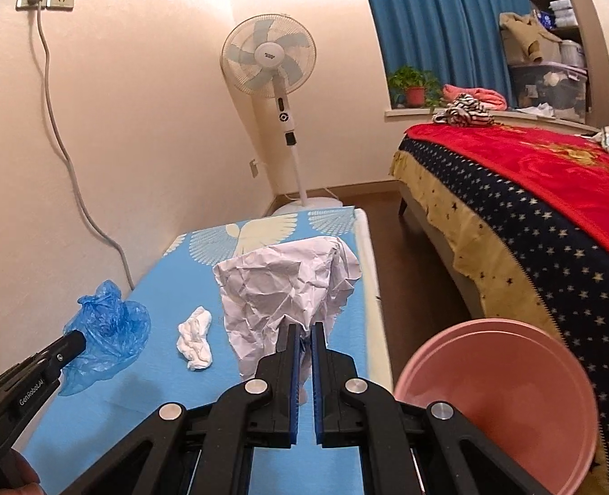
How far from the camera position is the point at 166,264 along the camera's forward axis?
22.33 inches

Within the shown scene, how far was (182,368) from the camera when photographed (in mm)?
302

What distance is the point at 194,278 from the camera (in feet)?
1.627

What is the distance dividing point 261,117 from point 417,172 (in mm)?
1005

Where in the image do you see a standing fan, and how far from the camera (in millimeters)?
(269, 60), 1023 millimeters

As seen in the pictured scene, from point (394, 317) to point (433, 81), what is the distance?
165.3 centimetres

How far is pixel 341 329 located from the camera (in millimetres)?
305

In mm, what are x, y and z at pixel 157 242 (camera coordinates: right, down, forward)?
(-356, -17, 607)

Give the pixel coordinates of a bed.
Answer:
[552, 205]

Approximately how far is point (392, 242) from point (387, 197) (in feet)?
1.591

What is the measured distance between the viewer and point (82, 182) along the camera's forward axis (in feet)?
1.244

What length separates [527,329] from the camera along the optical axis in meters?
0.246

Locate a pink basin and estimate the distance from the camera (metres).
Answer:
(502, 399), 0.271 metres

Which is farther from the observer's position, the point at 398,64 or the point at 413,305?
the point at 398,64

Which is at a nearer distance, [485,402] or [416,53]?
[485,402]

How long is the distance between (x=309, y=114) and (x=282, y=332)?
60.88 inches

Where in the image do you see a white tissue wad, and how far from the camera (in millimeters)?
[197, 338], 316 millimeters

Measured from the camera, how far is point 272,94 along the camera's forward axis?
1219 mm

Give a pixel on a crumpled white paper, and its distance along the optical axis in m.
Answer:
(287, 286), 0.140 m

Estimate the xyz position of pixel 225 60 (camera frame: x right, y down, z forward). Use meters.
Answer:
(-0.361, -0.875, 1.037)

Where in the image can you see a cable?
(64, 152)

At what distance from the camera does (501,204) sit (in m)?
0.364

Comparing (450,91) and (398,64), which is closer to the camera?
(450,91)
